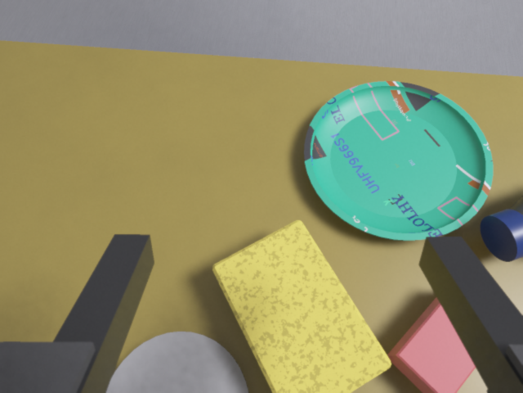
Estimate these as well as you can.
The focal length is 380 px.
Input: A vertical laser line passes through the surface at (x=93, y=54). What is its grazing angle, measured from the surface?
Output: 90 deg
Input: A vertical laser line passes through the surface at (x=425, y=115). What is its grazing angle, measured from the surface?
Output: 70 deg
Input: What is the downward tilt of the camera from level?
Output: 65 deg
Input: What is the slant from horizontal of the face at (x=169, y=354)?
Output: 0 deg
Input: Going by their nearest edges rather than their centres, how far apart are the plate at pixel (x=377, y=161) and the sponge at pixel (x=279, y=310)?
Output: 26 millimetres
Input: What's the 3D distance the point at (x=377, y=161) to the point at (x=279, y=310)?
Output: 138 millimetres
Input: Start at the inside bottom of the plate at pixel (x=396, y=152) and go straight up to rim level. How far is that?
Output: 11 millimetres
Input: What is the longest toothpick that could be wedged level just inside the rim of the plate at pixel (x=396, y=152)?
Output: 123 millimetres
